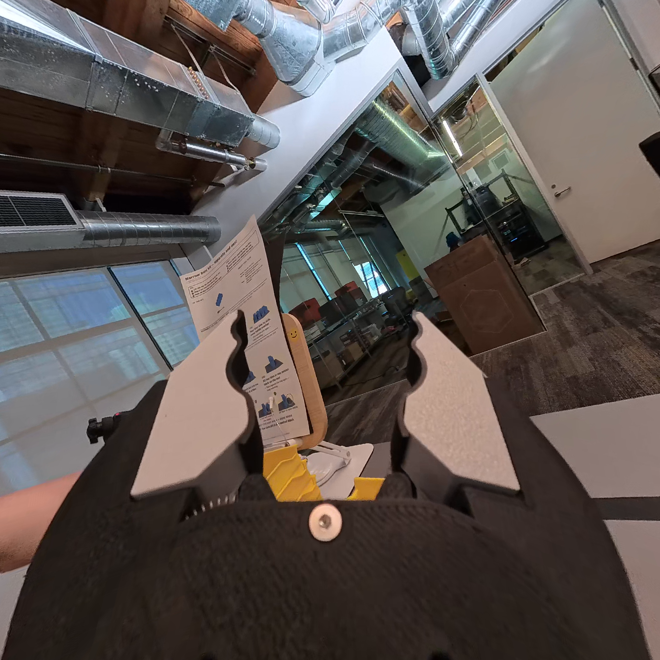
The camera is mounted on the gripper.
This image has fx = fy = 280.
3D distance between the instruction sheet near (x=256, y=292) and the forearm near (x=32, y=514)	0.40 m
farther of the forearm near (x=32, y=514) and the instruction sheet near (x=256, y=292)	the instruction sheet
closer to camera (the point at (x=535, y=202) vs the wooden board near (x=307, y=385))	the wooden board near (x=307, y=385)
the point at (x=366, y=492) depth (from camera)	0.32 m
nearer item, the point at (x=420, y=46) vs the point at (x=307, y=216)	the point at (x=420, y=46)
